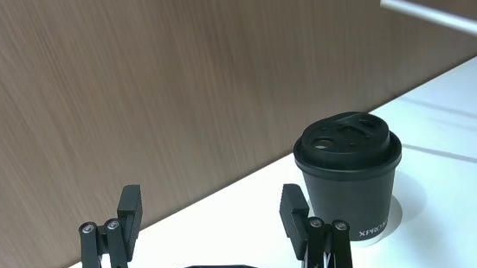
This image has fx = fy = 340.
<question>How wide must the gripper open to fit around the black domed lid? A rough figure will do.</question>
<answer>roughly 8 centimetres</answer>
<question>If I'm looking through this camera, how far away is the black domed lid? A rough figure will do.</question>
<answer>roughly 28 centimetres</answer>
